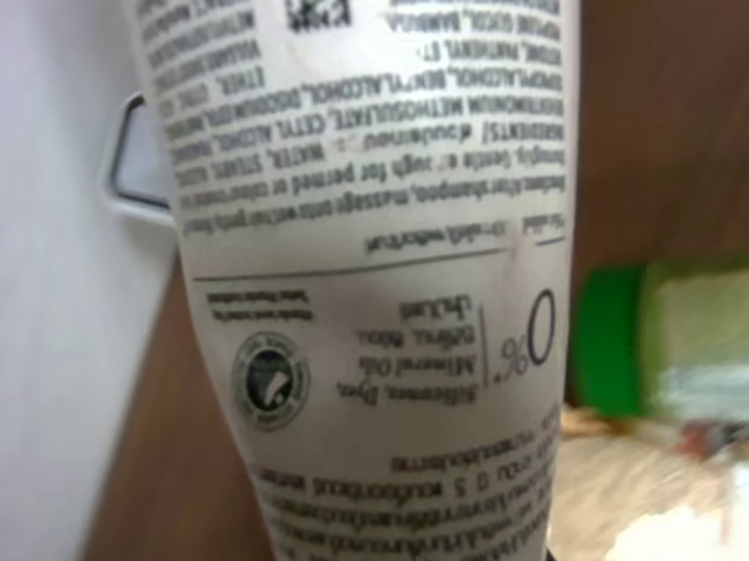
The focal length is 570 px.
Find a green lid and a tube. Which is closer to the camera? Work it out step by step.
Green lid: pixel (607, 322), depth ≈ 21.8 cm
Tube: pixel (367, 115), depth ≈ 4.9 cm
Comparison: 4.9 < 21.8
Answer: tube
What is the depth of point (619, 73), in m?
0.296
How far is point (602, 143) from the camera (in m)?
0.296
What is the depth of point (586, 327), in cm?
22.4
